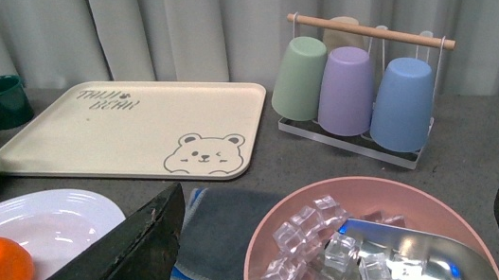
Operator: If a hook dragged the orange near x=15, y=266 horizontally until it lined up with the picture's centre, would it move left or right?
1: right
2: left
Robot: 1
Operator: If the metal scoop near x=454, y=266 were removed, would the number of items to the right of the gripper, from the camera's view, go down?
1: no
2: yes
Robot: 2
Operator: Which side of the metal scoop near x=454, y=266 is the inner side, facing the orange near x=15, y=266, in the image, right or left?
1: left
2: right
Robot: 1
